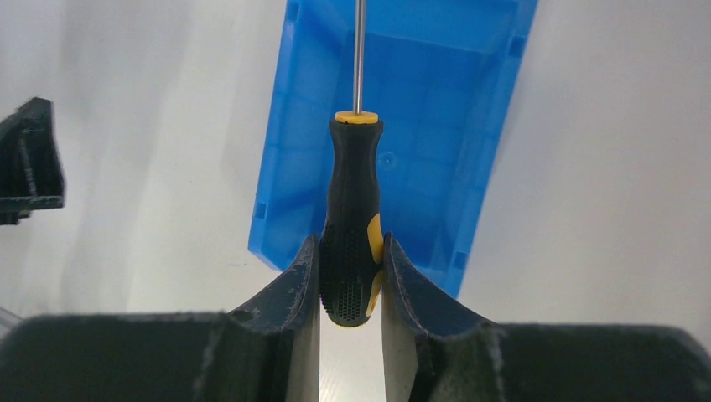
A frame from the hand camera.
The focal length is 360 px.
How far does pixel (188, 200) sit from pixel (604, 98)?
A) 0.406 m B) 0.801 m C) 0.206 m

A)

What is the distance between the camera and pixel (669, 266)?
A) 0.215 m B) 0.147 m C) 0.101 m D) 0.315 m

D)

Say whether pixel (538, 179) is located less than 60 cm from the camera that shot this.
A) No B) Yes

B)

